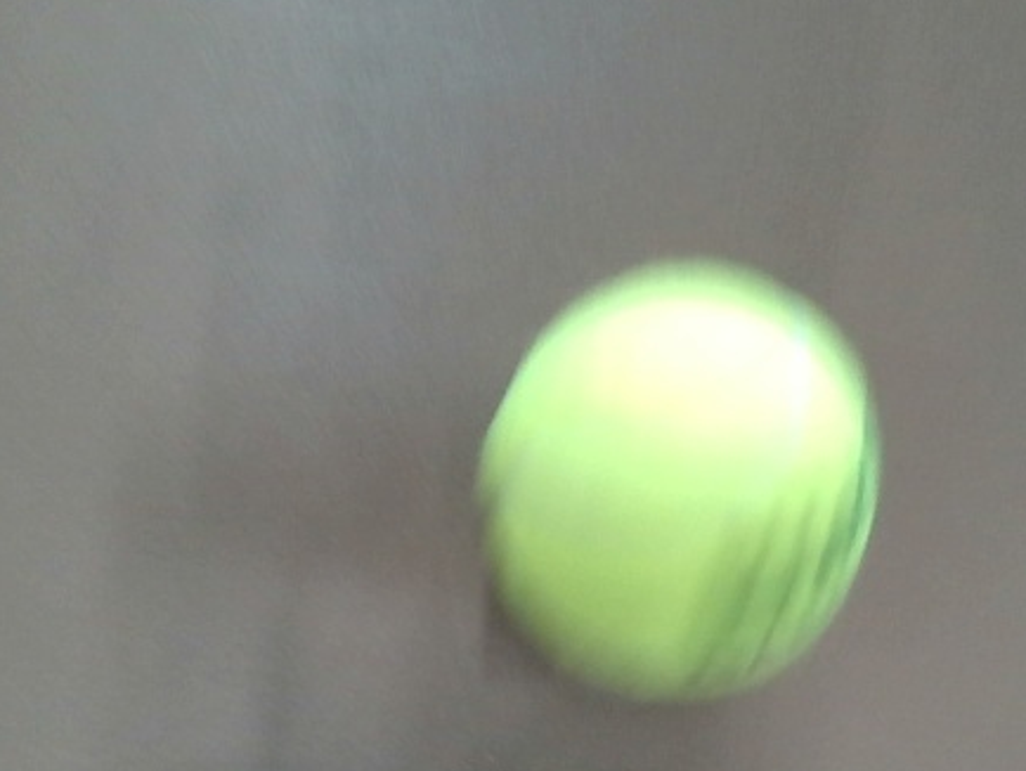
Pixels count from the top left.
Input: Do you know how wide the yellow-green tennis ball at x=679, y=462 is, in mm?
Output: 74 mm
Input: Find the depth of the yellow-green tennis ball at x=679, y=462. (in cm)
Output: 15.4 cm
